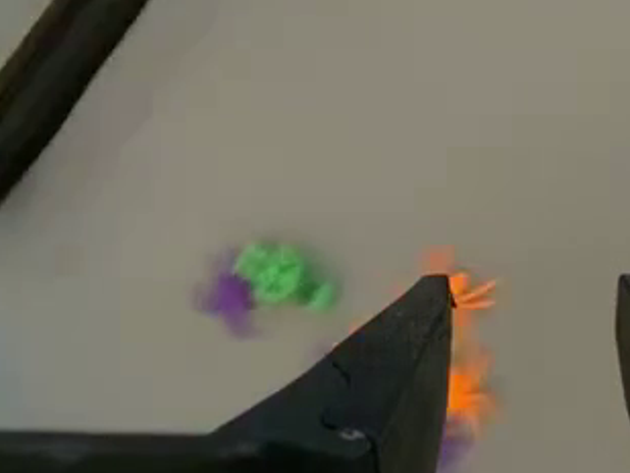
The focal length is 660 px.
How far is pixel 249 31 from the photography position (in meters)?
0.234

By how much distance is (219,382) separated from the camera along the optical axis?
249 millimetres

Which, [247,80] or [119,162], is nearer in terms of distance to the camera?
[247,80]

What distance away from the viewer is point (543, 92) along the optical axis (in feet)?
0.638

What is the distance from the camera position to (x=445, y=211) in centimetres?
21.1

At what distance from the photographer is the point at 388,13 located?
21.3 centimetres

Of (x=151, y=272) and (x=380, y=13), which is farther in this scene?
(x=151, y=272)

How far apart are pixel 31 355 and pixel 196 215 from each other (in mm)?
88

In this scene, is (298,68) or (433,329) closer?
(433,329)

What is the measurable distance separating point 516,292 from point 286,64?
0.109 m

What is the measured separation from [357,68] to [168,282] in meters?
0.104

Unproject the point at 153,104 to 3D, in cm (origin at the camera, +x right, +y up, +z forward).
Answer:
(-5.7, 4.8, 25.2)

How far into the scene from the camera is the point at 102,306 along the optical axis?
26.7cm

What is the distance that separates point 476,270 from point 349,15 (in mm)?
94

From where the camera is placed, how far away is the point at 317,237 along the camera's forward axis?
230mm

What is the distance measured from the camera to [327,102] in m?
0.224

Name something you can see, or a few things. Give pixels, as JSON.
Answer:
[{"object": "orange trinket", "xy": [463, 294]}]

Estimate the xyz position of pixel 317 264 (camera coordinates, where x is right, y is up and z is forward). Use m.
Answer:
(0.002, -0.009, 0.231)
